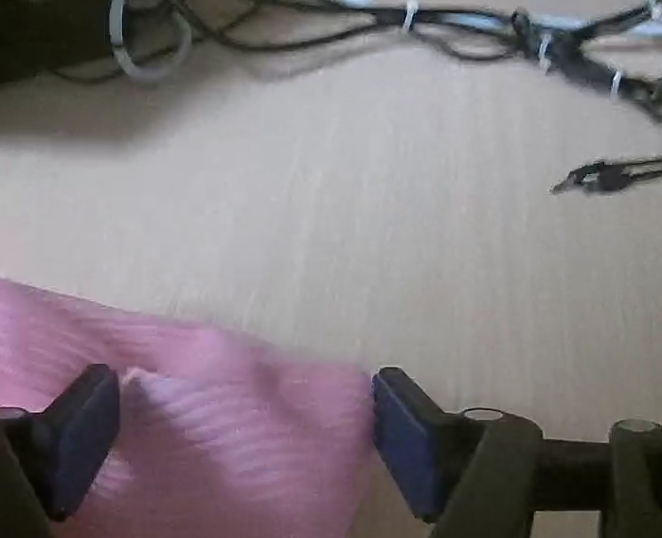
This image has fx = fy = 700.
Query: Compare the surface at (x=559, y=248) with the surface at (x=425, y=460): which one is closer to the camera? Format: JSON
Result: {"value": "surface at (x=425, y=460)"}
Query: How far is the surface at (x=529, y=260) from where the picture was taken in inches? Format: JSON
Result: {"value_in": 11.3}
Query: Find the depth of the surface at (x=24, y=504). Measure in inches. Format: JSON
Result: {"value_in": 2.8}
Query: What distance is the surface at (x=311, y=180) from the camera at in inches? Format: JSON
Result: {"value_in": 13.0}
